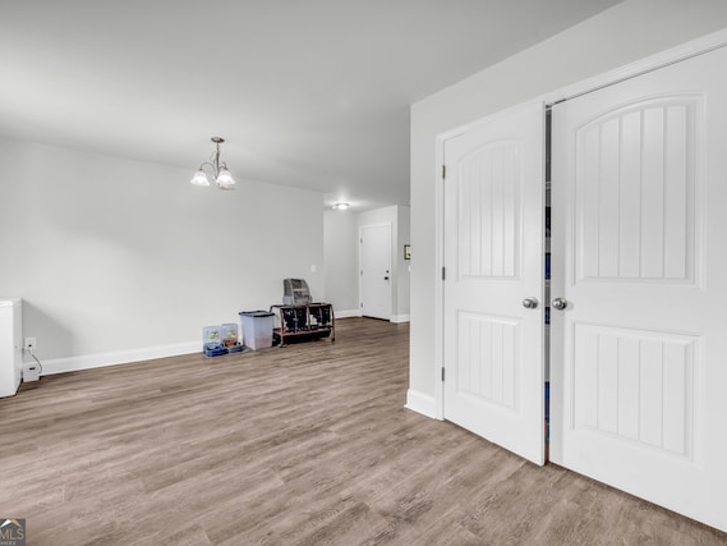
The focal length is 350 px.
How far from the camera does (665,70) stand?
62.7 inches

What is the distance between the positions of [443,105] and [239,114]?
1706mm

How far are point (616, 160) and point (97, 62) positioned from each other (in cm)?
304

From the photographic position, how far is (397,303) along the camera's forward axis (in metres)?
7.31

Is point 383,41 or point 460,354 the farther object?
point 460,354

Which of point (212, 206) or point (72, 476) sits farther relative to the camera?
point (212, 206)

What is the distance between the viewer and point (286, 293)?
541 cm

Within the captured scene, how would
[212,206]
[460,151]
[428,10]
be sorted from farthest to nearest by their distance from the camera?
[212,206] > [460,151] > [428,10]

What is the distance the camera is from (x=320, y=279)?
601 centimetres

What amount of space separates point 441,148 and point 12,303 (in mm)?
3825

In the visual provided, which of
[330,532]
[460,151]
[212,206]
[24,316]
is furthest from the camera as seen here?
[212,206]

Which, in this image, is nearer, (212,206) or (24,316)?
(24,316)

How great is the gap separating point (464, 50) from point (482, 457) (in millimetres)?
2420

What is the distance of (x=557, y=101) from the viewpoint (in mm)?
1944

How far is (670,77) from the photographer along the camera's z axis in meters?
1.58

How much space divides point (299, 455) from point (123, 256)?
3.45 m

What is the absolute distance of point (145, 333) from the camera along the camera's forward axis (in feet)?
13.8

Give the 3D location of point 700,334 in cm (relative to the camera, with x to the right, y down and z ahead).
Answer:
(142, 26, 150)

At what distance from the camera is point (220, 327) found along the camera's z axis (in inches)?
184

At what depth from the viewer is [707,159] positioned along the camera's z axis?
58.4 inches

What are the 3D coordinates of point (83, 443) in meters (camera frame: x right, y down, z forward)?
(-1.80, 1.09, 2.15)

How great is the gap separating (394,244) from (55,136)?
5.50 meters

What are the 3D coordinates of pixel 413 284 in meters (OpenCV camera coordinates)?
(0.39, 0.09, 2.74)
